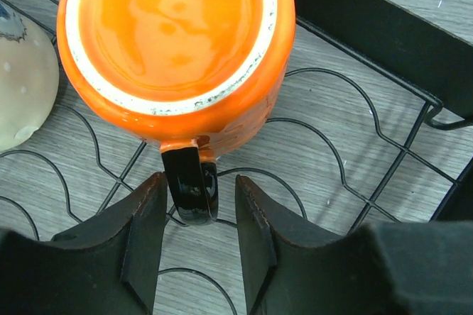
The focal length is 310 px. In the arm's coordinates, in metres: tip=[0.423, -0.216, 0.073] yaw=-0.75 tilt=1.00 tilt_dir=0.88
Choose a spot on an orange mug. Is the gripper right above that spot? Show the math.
Orange mug: at (176, 41)
Going straight down, the gripper lands at: (199, 183)
Error right in the picture ≈ -0.003 m
Error up in the picture ≈ 0.045 m
Picture right, in the arm's axes = (cos(yaw), sin(yaw)) = (cos(-0.75), sin(-0.75)) = (0.732, -0.682)
Picture up, in the arm's axes = (-sin(yaw), cos(yaw)) = (0.682, 0.732)
Move = error right · picture right + error up · picture up = -0.003 · (0.732, -0.682) + 0.045 · (0.682, 0.732) = (0.028, 0.035) m
Target = tip + move = (0.423, -0.216) + (0.028, 0.035) = (0.451, -0.181) m
Length of the move = √(0.028² + 0.035²) = 0.045 m
Lined up (within 0.02 m)? 0.045 ≥ 0.02, so no
